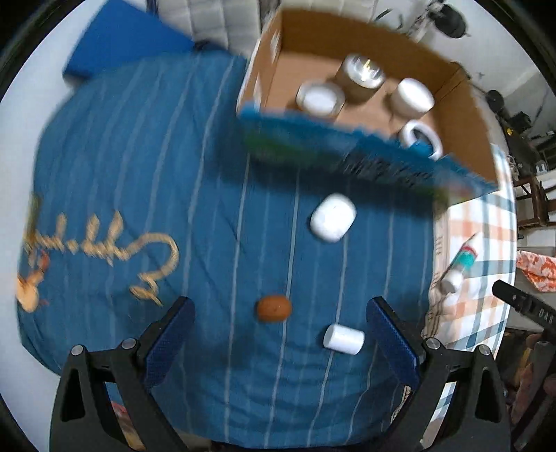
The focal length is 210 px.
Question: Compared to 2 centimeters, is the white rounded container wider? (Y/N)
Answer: Y

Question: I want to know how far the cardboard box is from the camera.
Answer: approximately 20.9 centimeters

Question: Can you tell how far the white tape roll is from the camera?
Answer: approximately 24.1 centimeters

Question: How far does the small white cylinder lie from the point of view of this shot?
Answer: approximately 23.5 centimeters

